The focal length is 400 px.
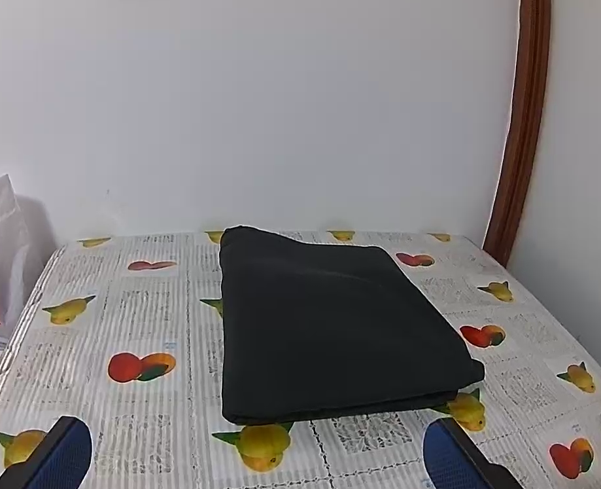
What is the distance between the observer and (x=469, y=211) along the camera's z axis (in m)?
0.914

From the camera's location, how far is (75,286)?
0.574 metres

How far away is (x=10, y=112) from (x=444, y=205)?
3.059 ft

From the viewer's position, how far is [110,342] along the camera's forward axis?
0.463m

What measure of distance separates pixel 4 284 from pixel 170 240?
338 millimetres

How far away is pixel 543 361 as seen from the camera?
1.654ft

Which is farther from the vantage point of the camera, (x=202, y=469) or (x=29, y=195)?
(x=29, y=195)

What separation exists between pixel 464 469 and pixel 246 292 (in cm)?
40.8

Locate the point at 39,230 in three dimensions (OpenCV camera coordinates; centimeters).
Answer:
(-52.6, -4.7, 70.0)

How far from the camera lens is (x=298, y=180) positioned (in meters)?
0.796

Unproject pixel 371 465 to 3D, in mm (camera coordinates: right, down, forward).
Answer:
(71, 202, 332)

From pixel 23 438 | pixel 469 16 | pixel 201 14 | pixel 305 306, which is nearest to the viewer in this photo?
pixel 23 438

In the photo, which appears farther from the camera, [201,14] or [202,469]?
[201,14]

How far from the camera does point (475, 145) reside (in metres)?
0.845

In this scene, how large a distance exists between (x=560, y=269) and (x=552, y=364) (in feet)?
1.081

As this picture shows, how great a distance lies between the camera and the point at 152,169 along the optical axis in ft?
2.352

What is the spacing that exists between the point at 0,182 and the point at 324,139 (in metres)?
0.609

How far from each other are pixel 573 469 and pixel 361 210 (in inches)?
25.08

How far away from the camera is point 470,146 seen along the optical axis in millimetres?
845

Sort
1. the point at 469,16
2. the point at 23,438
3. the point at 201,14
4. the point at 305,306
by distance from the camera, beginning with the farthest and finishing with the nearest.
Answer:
1. the point at 469,16
2. the point at 201,14
3. the point at 305,306
4. the point at 23,438

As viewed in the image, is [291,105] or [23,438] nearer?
[23,438]

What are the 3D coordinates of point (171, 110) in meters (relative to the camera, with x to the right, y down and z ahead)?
(-0.227, -0.250, 0.682)

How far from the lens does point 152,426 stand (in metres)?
0.352
